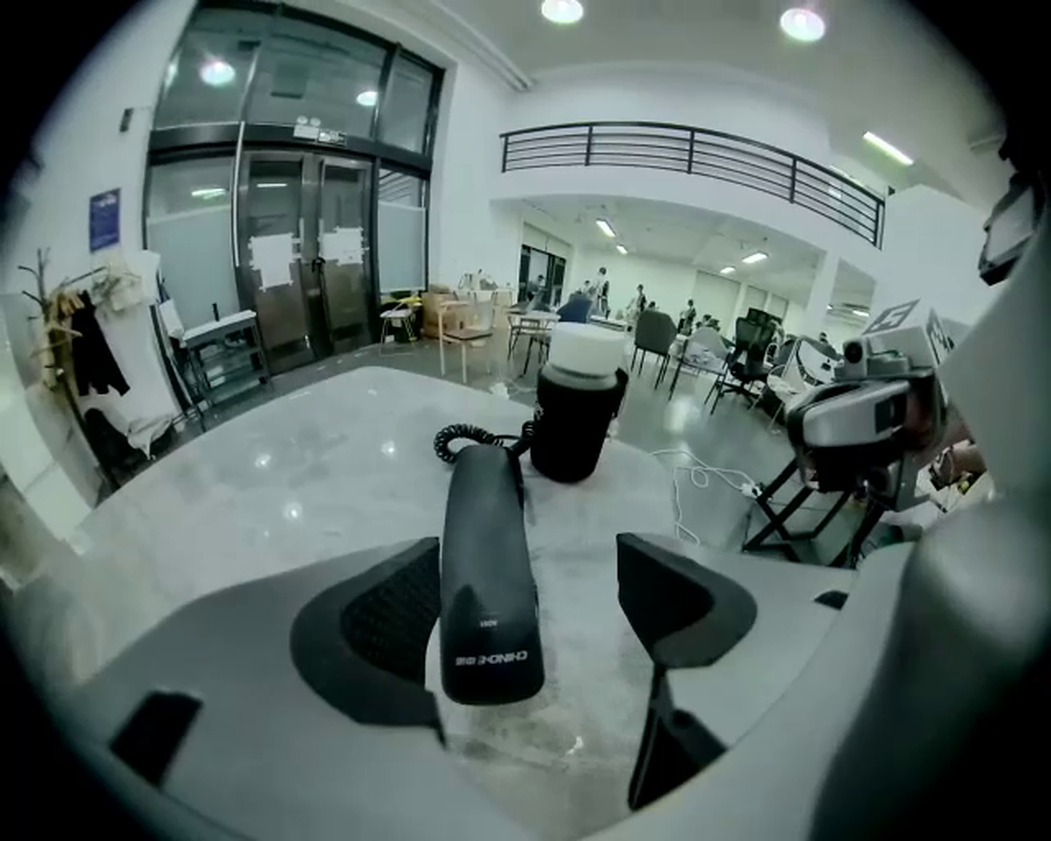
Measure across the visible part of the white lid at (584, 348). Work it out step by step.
Real size ≈ 6.7 cm
Edge pixels: (551, 342), (620, 356)
Size in the image = sqrt((620 - 551)^2 + (356 - 342)^2) = 70 px
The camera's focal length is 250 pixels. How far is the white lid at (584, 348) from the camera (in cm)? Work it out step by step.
Depth = focal length * real size / size in the image = 250 * 6.7 / 70 = 23.9 cm
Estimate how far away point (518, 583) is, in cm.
11.5
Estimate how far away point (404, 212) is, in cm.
240.0
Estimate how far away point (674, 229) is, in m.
3.139
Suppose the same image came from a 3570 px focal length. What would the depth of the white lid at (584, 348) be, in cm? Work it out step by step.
Depth = focal length * real size / size in the image = 3570 * 6.7 / 70 = 341.7 cm
